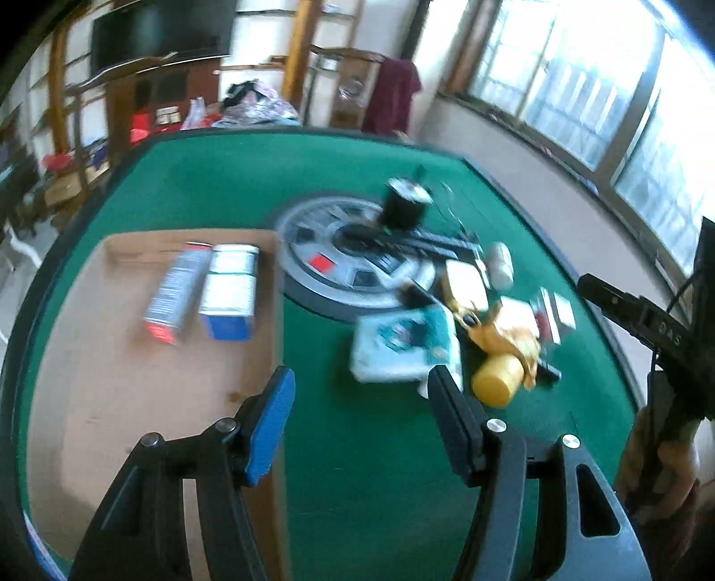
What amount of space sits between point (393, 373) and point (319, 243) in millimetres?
169

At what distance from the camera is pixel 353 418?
0.603 ft

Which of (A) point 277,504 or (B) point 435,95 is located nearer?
(A) point 277,504

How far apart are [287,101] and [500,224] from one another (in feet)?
6.076

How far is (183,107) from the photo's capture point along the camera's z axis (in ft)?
4.245

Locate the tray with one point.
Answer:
(111,357)

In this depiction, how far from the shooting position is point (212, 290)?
0.180 metres

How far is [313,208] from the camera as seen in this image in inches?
12.86

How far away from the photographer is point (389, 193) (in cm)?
29.8

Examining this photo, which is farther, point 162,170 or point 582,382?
point 162,170

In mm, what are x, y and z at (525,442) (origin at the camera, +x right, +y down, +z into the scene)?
(49, 41, 62)

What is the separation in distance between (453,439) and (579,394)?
29.6 cm

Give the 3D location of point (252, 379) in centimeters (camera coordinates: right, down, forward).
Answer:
(-7.6, 5.5, 18.1)

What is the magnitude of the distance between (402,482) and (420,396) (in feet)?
0.231

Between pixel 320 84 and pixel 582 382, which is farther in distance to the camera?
pixel 320 84

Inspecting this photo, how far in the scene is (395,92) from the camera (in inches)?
35.21

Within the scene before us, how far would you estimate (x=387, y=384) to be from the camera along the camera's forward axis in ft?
0.678

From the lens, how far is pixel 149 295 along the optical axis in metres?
0.196
